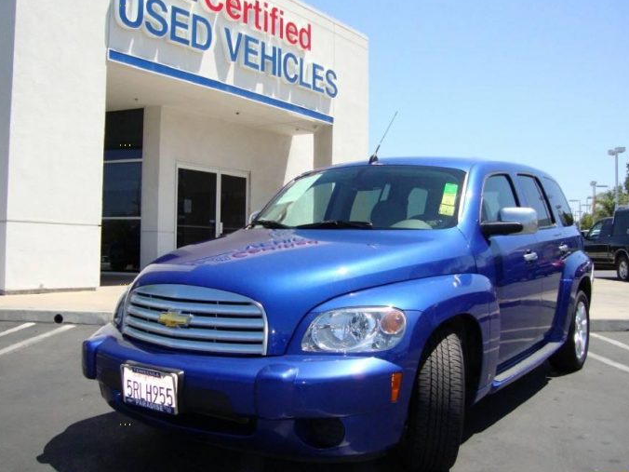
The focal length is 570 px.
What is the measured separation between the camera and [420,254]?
2.99 metres

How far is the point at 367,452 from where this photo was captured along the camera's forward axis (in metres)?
2.48

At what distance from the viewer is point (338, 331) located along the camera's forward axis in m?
2.54

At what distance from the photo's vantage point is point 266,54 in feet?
43.9

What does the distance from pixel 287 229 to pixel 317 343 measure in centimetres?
140

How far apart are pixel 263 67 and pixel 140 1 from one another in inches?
131

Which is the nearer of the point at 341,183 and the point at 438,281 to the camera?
the point at 438,281

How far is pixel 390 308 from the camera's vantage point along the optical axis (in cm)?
259

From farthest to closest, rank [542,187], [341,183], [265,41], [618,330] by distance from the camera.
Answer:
[265,41] → [618,330] → [542,187] → [341,183]

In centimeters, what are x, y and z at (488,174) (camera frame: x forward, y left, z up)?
(398, -120, 43)

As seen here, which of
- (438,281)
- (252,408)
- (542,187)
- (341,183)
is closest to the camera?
(252,408)

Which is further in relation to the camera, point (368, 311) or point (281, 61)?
point (281, 61)

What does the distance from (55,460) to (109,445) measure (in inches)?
12.2

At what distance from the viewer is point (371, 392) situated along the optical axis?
242 cm

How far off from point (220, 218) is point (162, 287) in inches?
496

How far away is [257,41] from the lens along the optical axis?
13.1m

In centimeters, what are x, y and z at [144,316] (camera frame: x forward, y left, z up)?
(294, 88, -42)

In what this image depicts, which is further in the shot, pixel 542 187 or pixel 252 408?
pixel 542 187

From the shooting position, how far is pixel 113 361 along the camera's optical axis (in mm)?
2847

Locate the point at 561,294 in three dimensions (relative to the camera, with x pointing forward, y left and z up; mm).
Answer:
(4634, -1987, -472)

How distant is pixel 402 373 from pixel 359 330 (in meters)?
0.27

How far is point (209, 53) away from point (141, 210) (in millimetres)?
4208

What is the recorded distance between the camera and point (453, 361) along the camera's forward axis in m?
2.82
